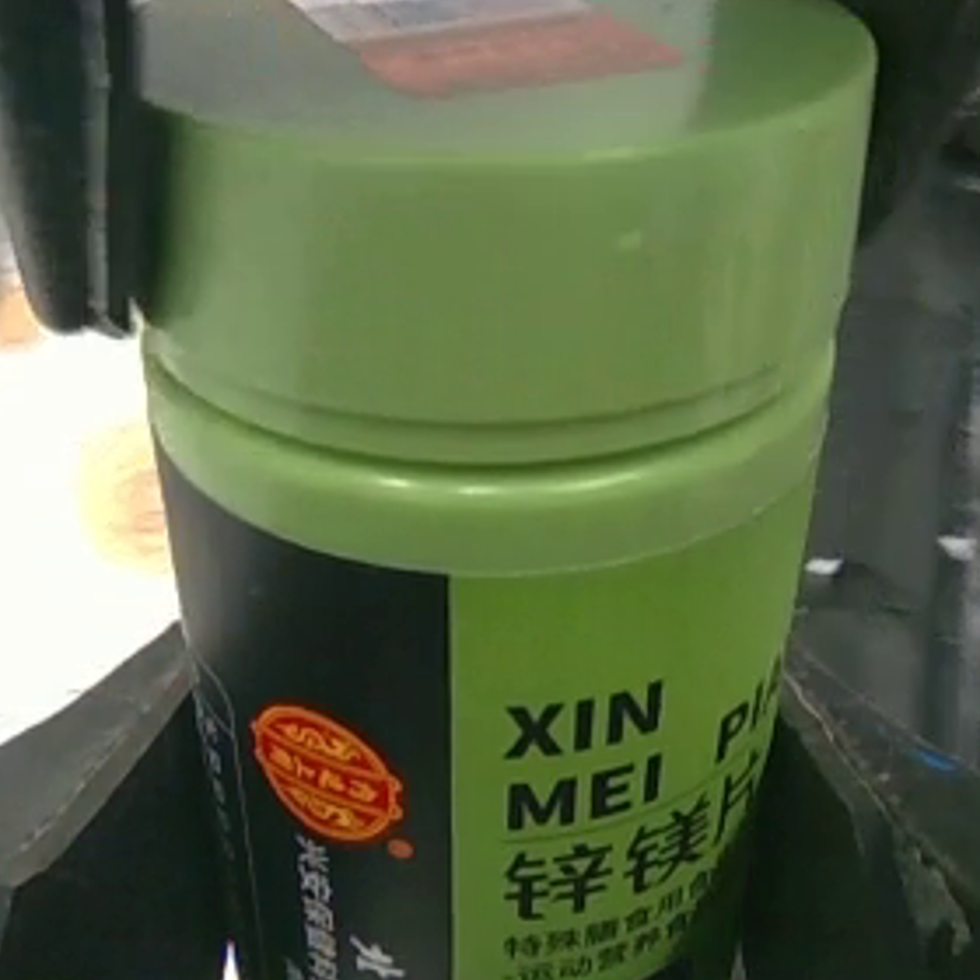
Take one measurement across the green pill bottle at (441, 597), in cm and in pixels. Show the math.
Real size ≈ 4.4 cm
Edges: (180, 595), (793, 601)
Size in pixels = √((793 - 180)² + (601 - 595)²) = 613 px
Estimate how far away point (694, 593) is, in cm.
8.9
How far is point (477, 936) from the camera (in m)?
0.101
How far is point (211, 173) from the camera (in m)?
0.076
